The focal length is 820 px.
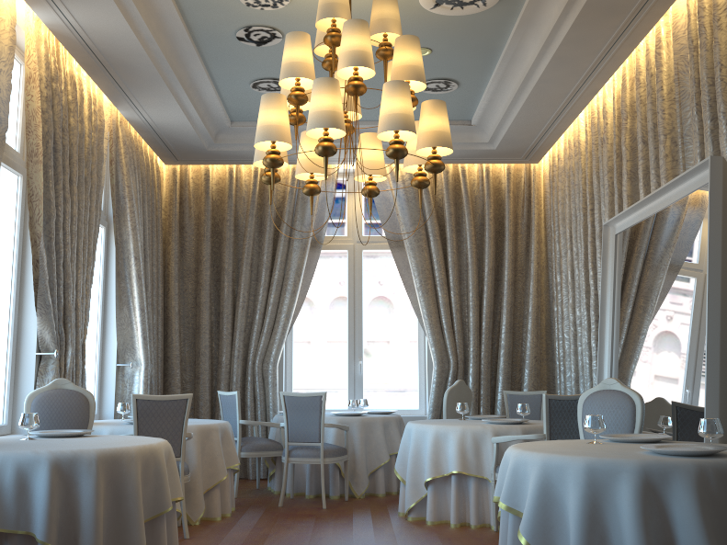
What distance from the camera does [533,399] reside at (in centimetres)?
910

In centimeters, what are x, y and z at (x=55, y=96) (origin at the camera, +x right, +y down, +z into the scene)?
(-266, -151, 693)

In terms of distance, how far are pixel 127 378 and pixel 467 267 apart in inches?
177

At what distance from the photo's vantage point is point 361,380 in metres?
10.8

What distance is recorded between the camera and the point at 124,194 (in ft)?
29.3

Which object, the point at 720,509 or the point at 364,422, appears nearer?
the point at 720,509

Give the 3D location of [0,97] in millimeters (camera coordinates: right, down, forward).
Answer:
(-2683, -1290, 5923)

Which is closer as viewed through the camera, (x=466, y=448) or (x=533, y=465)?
(x=533, y=465)

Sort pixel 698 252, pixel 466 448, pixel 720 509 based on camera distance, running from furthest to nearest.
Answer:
pixel 466 448 > pixel 698 252 > pixel 720 509

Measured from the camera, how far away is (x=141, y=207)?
30.9ft

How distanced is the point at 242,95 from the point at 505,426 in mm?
4549

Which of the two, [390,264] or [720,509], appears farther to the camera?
[390,264]

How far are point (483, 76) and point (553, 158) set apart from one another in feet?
7.53

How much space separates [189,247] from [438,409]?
388 cm

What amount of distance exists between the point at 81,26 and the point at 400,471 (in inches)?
187

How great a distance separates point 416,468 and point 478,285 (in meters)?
3.79

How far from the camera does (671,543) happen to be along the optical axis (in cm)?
388

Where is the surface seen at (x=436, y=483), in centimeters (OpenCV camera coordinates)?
(62, 182, 708)

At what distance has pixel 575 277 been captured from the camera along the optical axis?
30.9 ft

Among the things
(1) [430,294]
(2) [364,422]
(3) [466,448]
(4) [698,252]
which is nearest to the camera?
(4) [698,252]

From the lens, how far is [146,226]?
31.5 feet

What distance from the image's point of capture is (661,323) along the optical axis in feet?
20.0

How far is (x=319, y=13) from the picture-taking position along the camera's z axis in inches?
221
